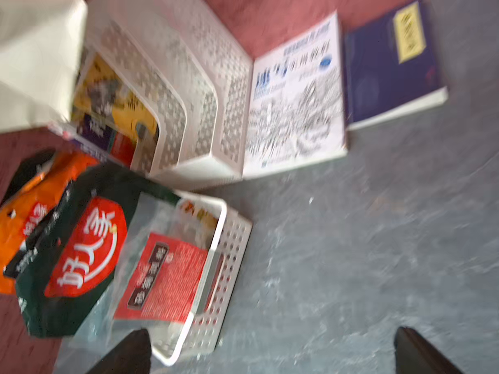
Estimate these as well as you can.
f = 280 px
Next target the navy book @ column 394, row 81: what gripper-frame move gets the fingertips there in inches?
Right: 7.0 in, up: 1.5 in, forward: 14.0 in.
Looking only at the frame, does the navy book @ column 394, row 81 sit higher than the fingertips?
Yes.
